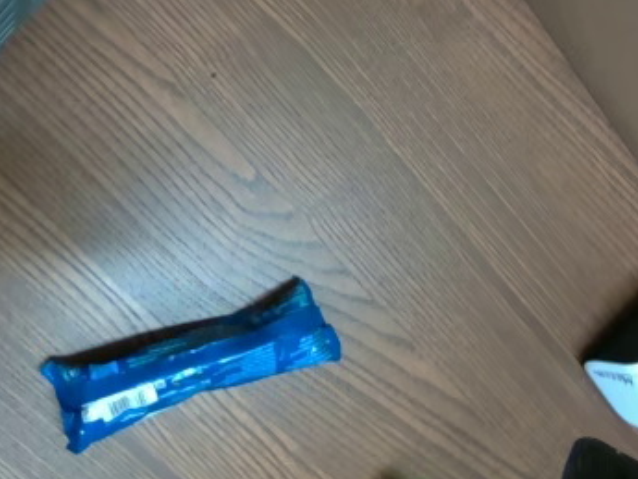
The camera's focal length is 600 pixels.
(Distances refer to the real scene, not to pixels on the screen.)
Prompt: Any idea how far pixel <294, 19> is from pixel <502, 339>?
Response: Roughly 0.303 metres.

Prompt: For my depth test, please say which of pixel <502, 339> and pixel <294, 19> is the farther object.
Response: Pixel <502, 339>.

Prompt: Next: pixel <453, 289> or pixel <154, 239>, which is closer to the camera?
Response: Pixel <154, 239>.

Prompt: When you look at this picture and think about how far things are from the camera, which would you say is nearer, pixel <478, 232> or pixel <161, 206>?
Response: Pixel <161, 206>.

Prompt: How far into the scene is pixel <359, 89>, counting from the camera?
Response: Roughly 0.450 metres.

